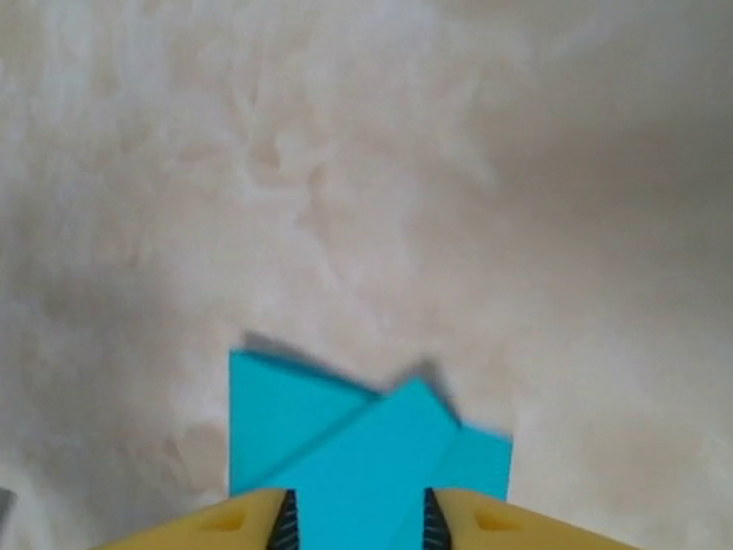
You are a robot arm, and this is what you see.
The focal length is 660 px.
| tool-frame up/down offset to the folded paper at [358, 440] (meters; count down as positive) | 0.043 |
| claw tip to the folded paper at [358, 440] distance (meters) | 0.080 |
